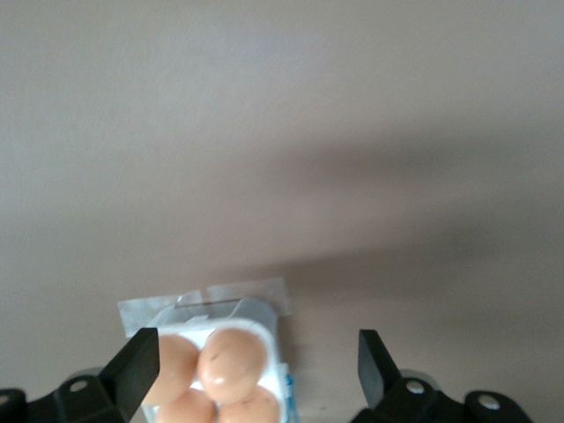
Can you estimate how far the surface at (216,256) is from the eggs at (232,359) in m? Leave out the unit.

0.071

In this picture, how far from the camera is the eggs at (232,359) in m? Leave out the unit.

0.208

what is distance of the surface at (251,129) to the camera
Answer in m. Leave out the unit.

0.218

